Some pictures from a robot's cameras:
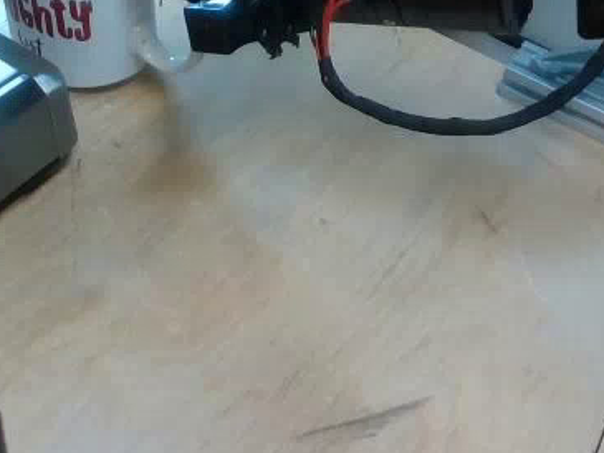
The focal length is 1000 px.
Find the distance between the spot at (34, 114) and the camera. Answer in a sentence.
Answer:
The spot at (34, 114) sits about 46.2 centimeters away.
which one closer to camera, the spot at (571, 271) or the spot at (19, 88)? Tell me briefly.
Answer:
the spot at (19, 88)
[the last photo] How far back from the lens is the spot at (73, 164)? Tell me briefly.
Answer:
51.2 centimeters, roughly.
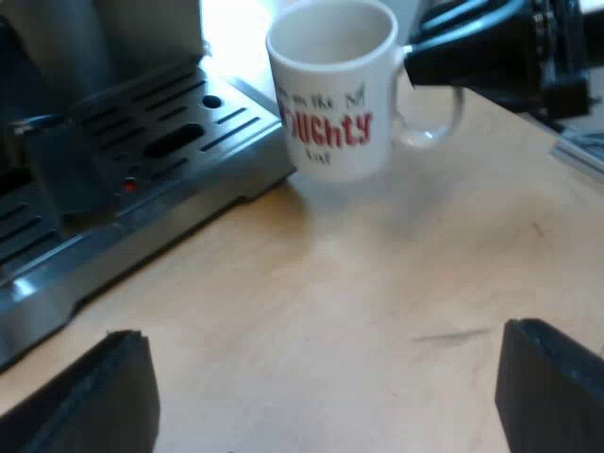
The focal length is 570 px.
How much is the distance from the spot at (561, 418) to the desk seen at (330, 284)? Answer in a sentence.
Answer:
They're about 35.0 centimeters apart.
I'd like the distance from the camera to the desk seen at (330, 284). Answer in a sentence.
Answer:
It's roughly 44.3 centimeters from the lens.
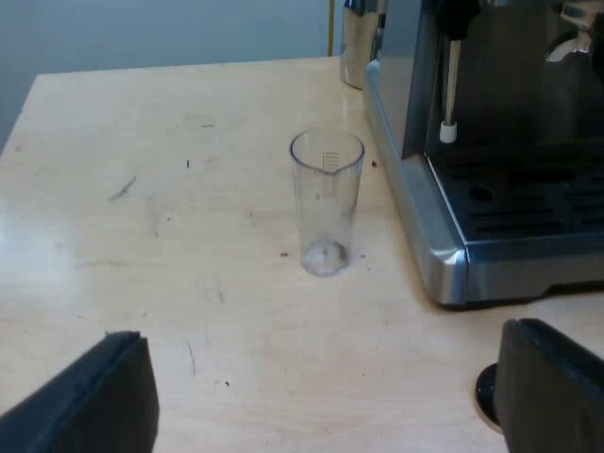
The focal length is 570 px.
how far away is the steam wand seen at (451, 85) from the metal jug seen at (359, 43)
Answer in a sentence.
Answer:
My estimate is 23.9 centimeters.
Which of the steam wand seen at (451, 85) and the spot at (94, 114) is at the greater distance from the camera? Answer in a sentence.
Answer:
The spot at (94, 114) is deeper.
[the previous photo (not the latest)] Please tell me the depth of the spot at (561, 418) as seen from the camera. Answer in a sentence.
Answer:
Its depth is about 9.3 centimeters.
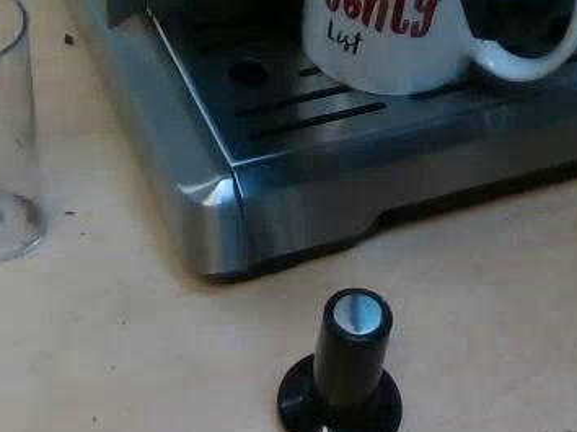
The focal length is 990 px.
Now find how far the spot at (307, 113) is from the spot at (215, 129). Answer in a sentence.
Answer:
It comes to 4.1 centimeters.
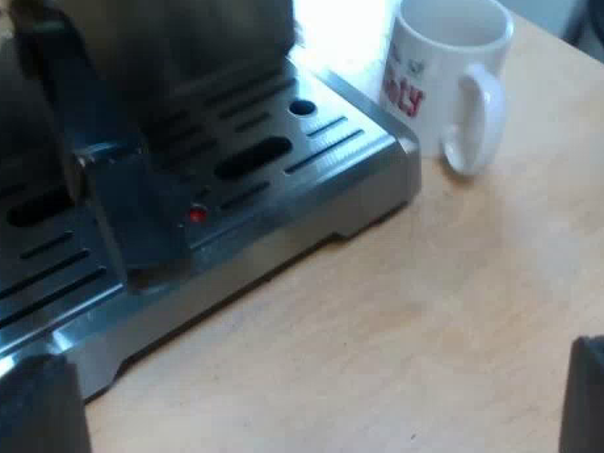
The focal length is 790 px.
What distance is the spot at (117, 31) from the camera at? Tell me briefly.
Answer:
Around 44.6 centimeters.
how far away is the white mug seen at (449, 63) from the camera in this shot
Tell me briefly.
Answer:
Looks like 51.4 centimeters.
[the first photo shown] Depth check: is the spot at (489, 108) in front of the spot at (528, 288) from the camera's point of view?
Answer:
nope
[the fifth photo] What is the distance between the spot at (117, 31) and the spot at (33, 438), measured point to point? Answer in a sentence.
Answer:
It comes to 38.0 centimeters.
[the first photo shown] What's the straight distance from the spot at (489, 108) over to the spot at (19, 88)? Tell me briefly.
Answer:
Estimated: 29.8 centimeters.
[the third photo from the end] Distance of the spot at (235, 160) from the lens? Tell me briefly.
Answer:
Maybe 57.8 centimeters.
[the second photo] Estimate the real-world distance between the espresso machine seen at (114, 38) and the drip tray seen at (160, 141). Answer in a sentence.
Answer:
My estimate is 8.4 centimeters.
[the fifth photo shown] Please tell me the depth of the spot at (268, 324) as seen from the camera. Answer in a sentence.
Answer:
That's 45.9 centimeters.
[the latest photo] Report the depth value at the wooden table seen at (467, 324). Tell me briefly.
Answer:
47.4 centimeters or so.
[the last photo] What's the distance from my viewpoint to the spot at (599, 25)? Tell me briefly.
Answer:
Close to 103.9 centimeters.
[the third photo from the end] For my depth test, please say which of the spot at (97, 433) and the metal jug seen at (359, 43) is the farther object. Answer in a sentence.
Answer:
The metal jug seen at (359, 43) is further away.
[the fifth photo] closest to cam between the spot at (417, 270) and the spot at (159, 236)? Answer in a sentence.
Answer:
It's the spot at (159, 236).
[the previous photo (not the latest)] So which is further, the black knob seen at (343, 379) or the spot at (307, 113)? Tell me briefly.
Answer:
Farther: the spot at (307, 113)
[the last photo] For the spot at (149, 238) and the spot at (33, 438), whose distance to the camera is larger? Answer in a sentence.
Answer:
The spot at (149, 238) is farther.
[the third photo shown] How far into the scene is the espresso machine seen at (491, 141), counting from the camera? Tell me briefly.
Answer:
Roughly 47.5 centimeters.
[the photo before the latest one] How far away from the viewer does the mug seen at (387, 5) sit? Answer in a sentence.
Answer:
Its depth is about 41.1 centimeters.
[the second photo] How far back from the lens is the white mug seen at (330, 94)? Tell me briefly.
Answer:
Maybe 33.2 centimeters.
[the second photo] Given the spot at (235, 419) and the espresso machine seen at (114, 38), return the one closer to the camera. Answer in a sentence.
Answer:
The closer one is the spot at (235, 419).
